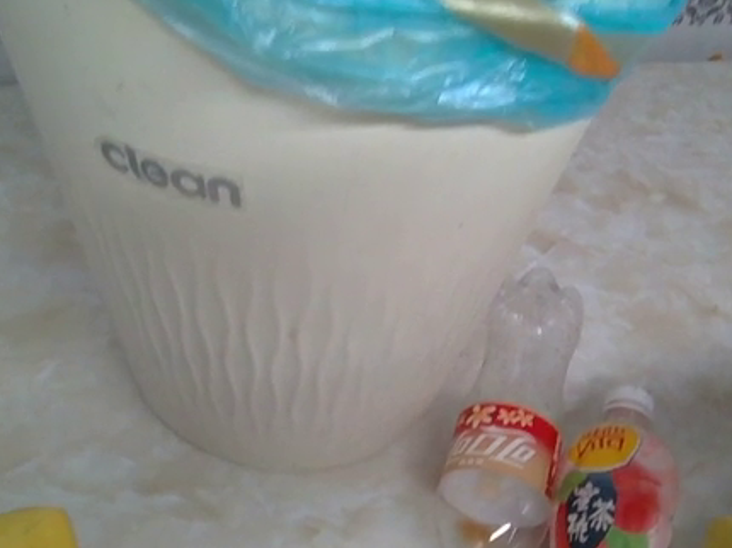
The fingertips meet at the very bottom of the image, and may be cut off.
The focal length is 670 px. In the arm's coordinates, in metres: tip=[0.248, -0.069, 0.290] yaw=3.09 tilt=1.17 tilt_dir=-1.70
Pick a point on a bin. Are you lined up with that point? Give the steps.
Bin: at (276, 279)
Going straight down, the gripper lands: below the picture
Gap right in the picture ~ -0.025 m
Gap up in the picture ~ 0.128 m
Picture right, in the arm's axes = (cos(yaw), sin(yaw)) = (cos(3.09), sin(3.09)) = (-0.999, 0.052)
Picture up, in the arm's axes = (-sin(yaw), cos(yaw)) = (-0.052, -0.999)
Move = gap right * picture right + gap up * picture up = -0.025 * (-0.999, 0.052) + 0.128 * (-0.052, -0.999) = (0.018, -0.129) m
Target = tip + move = (0.248, -0.069) + (0.018, -0.129) = (0.266, -0.198) m
Length of the move = sqrt(0.018**2 + (-0.129)**2) = 0.130 m
Lined up (within 0.02 m)? 0.130 >= 0.02, so no
